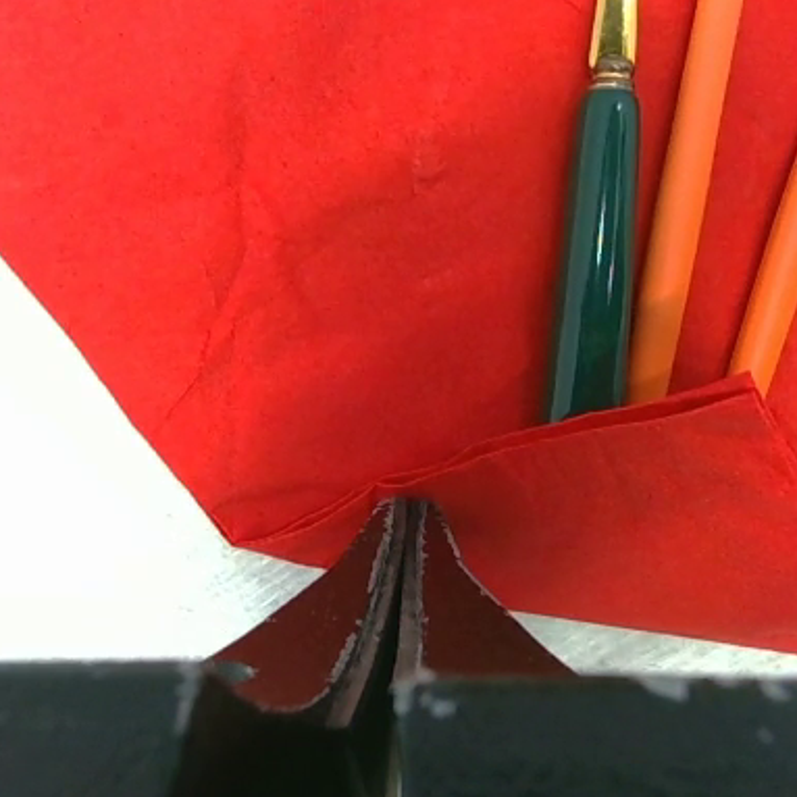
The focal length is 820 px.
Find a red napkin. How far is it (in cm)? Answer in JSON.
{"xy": [265, 148], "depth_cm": 13.5}
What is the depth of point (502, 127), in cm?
13.7
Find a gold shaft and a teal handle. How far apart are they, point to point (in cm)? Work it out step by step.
Gold shaft: pixel (616, 7), depth ~ 13.1 cm
Teal handle: pixel (587, 361), depth ~ 13.9 cm
Gap in the image plane ~ 5.7 cm
Depth gap = 13.9 - 13.1 = 0.8 cm
Distance = sqrt(gap in the image plane**2 + depth gap**2) = sqrt(5.7**2 + 0.8**2) = 5.8 cm
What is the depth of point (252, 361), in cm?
14.2
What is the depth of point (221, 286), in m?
0.14
